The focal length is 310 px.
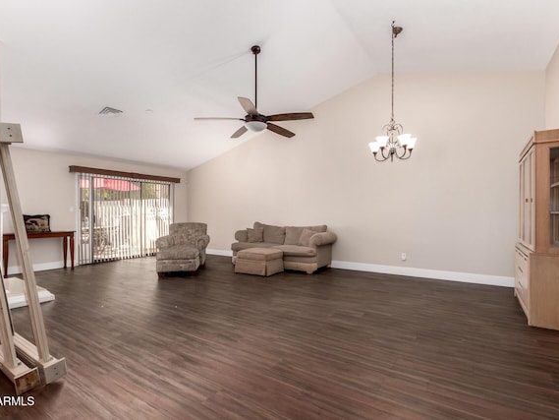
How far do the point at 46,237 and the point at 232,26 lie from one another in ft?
16.5

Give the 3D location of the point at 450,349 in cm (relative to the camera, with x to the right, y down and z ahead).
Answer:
(140, 114, 254)

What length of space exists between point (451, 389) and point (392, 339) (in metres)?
0.77

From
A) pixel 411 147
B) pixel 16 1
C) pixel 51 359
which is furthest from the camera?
pixel 411 147

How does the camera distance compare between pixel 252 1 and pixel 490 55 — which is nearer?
pixel 252 1

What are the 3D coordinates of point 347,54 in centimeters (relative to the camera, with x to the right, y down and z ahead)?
(109, -251, 501)

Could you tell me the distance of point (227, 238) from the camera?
8037 millimetres

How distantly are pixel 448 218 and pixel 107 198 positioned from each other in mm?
6939

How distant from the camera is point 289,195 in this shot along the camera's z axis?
6965 mm

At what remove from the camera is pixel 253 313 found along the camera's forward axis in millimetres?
3433

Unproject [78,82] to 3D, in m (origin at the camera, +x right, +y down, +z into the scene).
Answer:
(-2.68, -1.70, 4.12)

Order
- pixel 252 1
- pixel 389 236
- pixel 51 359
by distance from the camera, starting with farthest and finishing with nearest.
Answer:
pixel 389 236, pixel 252 1, pixel 51 359

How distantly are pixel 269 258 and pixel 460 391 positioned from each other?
147 inches

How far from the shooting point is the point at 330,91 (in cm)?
609

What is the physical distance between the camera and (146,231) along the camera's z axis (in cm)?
780

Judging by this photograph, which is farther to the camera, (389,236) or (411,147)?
(389,236)

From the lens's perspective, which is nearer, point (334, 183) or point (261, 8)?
point (261, 8)

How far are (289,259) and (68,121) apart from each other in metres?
4.41

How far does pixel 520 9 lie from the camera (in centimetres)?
324

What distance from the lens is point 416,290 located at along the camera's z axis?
444 cm

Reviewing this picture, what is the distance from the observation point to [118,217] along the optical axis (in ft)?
23.6

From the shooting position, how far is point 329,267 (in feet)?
20.5

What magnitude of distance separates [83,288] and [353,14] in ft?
17.4
